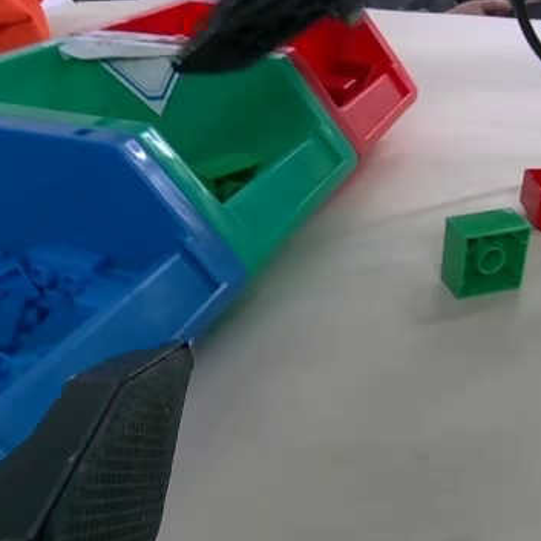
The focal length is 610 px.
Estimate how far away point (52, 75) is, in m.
0.308
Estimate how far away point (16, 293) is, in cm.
23.6
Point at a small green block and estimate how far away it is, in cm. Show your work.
Position in the image: (486, 244)
Edges: (443, 259), (527, 246)
Span in the image = √((527 - 443)² + (259 - 246)²) = 85 px
True span ≈ 3.6 cm
Depth = focal length · true span / span in the image = 610 · 3.6 / 85 = 25.8 cm
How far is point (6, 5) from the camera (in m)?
0.521
